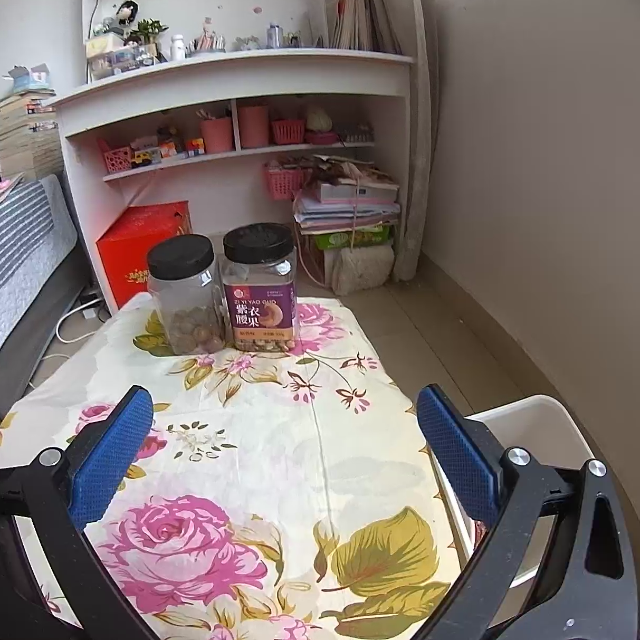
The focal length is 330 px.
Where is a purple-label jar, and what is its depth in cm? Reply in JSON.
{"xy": [260, 292], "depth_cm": 41.9}
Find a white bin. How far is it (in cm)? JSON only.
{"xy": [535, 429], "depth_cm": 34.8}
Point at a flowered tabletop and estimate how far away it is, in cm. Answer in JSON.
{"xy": [265, 429], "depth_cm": 36.5}
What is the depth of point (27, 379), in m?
0.704
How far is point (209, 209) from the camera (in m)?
1.256
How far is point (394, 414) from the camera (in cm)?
36.8
